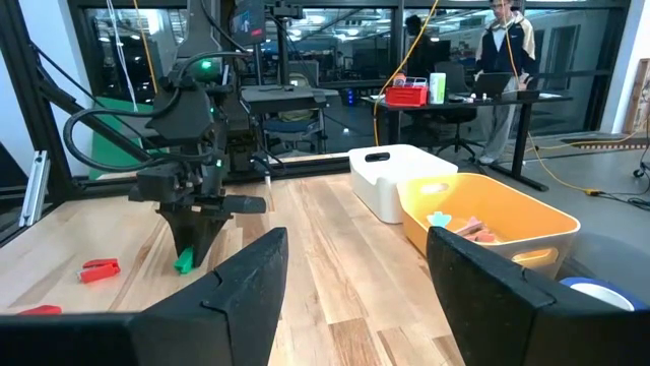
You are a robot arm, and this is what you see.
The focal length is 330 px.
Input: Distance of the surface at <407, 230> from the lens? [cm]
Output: 47.0
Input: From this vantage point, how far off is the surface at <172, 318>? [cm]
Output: 4.2
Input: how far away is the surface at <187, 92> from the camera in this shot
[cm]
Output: 35.6
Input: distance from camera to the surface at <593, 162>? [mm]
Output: 3469
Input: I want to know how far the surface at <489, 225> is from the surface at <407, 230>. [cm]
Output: 12.5
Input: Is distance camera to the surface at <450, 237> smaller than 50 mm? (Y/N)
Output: N
